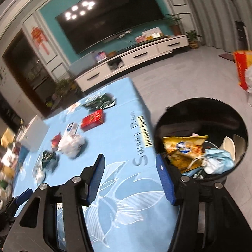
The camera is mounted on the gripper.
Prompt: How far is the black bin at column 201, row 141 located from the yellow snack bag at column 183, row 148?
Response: 5.0 cm.

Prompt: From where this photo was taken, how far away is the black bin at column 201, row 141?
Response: 25.4 cm.

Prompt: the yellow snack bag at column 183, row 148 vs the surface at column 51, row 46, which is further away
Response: The surface at column 51, row 46.

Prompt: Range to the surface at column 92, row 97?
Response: 60.4 cm.

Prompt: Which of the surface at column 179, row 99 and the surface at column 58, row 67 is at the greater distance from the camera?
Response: The surface at column 58, row 67.

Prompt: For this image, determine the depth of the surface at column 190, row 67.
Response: 123.6 cm.

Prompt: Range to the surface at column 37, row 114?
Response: 242.4 cm.

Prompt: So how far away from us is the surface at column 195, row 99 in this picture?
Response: 27.6 cm.

